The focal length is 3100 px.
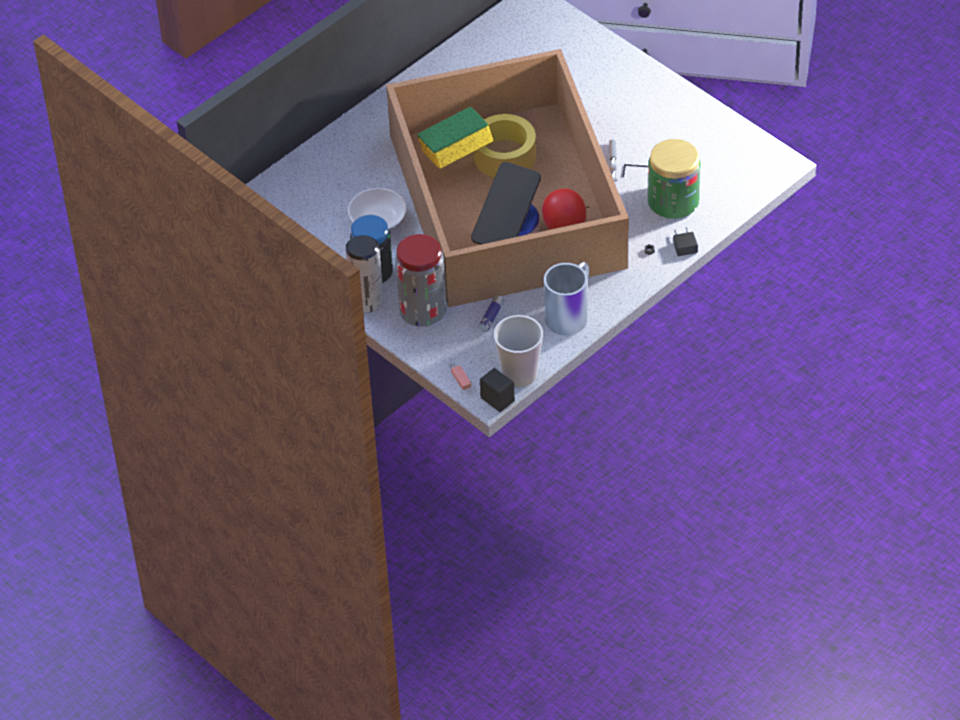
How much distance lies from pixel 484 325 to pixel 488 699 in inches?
35.04

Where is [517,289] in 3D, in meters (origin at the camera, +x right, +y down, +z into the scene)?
(0.060, -0.113, 4.965)

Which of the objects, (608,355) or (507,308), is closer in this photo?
(507,308)

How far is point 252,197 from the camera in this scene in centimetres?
435.0

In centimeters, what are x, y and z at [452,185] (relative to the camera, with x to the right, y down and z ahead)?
(-4.5, -28.9, 512.4)

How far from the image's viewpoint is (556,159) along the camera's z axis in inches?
202.95

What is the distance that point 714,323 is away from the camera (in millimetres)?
6057

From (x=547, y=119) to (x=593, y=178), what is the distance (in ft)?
0.64

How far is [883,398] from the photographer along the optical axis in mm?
5922

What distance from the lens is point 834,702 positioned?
17.974 ft

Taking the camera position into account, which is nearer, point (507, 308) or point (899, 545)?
point (507, 308)

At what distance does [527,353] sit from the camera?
476.8 cm

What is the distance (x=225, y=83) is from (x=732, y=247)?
1.15 meters

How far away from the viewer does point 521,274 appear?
4.94 m

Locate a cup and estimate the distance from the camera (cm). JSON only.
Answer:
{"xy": [519, 348], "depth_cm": 485.5}

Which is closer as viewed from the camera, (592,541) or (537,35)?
(537,35)

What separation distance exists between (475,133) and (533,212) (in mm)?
167

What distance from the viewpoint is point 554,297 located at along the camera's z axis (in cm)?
484.8
